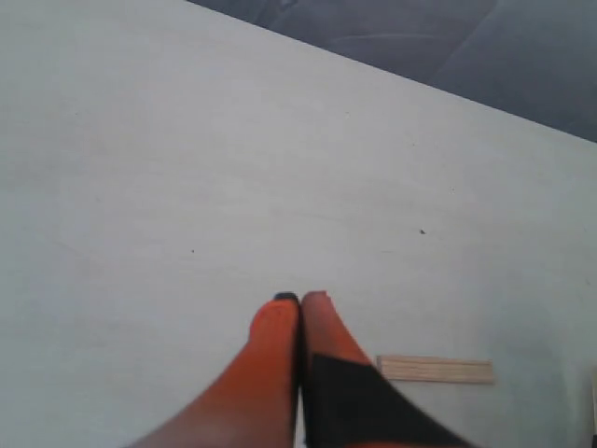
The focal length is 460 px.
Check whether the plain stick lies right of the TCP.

yes

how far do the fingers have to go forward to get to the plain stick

217 mm

